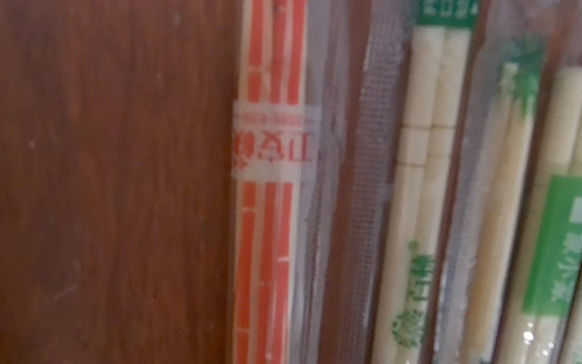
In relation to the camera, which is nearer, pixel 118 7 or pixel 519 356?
pixel 118 7

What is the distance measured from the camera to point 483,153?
0.10m

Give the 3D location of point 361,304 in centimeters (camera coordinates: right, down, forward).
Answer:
(1.4, 2.3, 9.4)

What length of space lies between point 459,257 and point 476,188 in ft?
0.04

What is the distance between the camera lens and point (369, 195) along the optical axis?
9.1cm

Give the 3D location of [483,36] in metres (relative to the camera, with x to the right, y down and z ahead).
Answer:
(0.035, -0.024, 0.091)

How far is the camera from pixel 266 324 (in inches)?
3.39

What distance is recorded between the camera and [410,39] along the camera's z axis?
88 mm

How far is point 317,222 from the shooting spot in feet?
0.29

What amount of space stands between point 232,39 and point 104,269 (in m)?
0.04

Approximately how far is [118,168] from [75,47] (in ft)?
0.06

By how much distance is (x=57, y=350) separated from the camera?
83 mm

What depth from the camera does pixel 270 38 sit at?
8.1cm

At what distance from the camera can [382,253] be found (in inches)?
3.69

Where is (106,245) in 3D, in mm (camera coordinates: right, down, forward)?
(-32, 11, 82)

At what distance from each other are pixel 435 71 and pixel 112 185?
5.9 centimetres

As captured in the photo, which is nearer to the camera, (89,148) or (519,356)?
(89,148)

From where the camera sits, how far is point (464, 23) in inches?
3.38
